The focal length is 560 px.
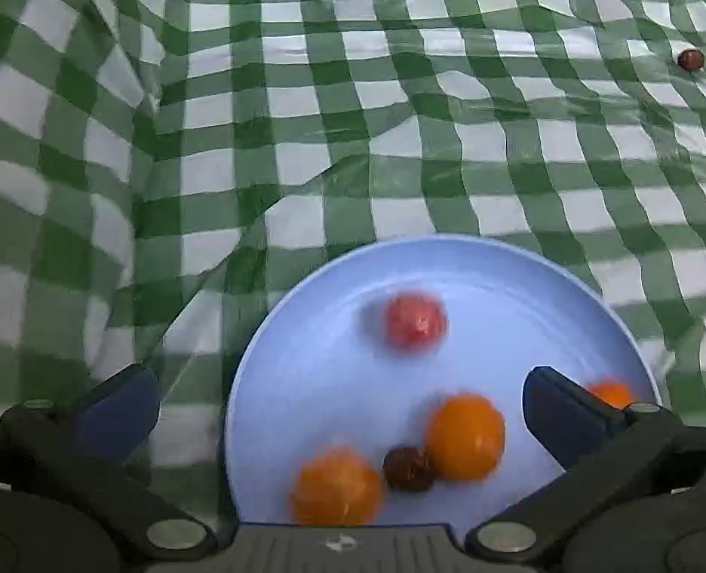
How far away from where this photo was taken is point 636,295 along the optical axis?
0.984 ft

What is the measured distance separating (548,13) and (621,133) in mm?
143

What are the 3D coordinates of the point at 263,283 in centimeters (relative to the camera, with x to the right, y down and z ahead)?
(-4.6, -0.1, 29.0)

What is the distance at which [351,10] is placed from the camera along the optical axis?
0.431 meters

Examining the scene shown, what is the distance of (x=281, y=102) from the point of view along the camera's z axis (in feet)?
1.204

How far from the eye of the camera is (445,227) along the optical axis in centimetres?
32.3

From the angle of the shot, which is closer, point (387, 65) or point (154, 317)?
point (154, 317)

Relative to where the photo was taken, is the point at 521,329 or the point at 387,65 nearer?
the point at 521,329

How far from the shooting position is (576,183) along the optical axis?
1.136 feet

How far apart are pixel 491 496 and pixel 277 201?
0.641 ft

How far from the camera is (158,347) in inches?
10.26

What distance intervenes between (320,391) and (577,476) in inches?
7.45

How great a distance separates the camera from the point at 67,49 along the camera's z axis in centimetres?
26.2

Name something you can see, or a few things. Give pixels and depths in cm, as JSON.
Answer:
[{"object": "light blue plate", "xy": [513, 275], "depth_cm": 28.5}, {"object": "red fruit", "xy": [416, 322], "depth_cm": 26.6}]

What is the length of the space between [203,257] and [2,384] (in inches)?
5.62

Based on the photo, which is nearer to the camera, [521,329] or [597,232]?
[521,329]

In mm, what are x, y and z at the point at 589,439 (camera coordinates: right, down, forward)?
(48, 32, 105)

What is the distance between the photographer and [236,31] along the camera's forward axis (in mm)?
409
